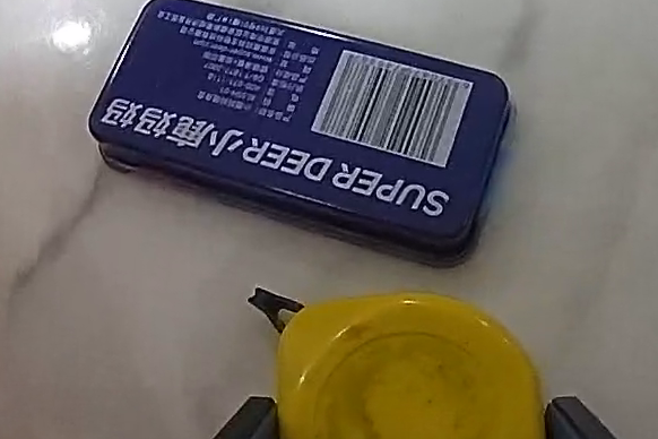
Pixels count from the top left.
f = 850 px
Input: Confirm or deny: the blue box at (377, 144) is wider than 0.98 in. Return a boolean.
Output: True
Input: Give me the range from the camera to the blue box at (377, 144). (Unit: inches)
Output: Maybe 7 in.
